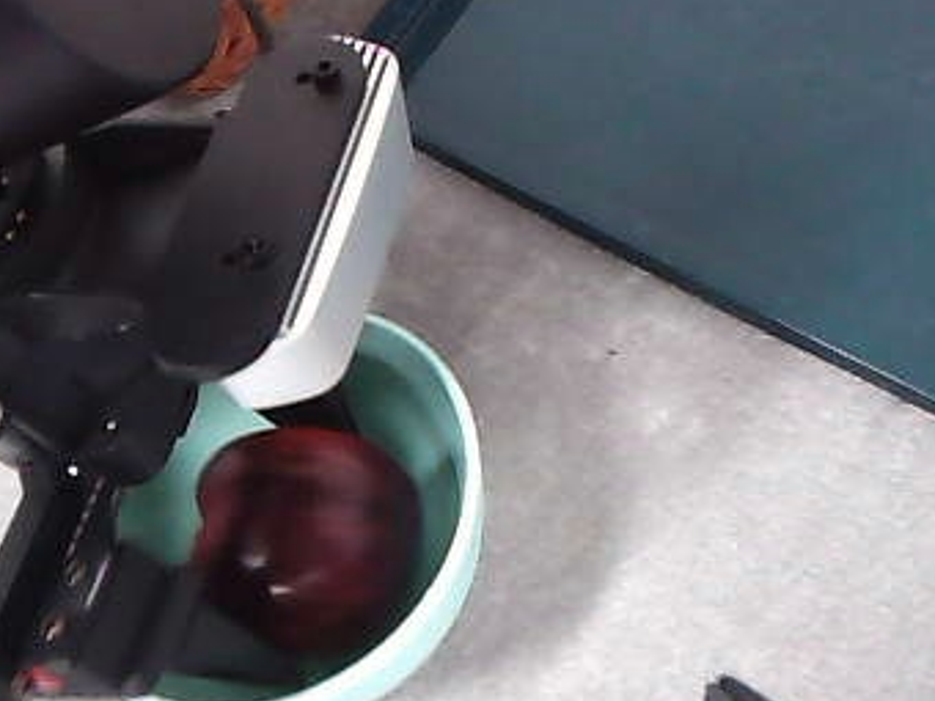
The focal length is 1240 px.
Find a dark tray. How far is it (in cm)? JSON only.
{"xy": [881, 97], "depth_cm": 37.4}
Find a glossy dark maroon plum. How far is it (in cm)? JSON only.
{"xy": [306, 540], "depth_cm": 30.5}
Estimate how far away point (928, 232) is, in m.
0.354
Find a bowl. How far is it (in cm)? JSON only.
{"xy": [405, 399], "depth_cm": 33.8}
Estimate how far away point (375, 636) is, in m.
0.323
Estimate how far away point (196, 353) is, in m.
0.202
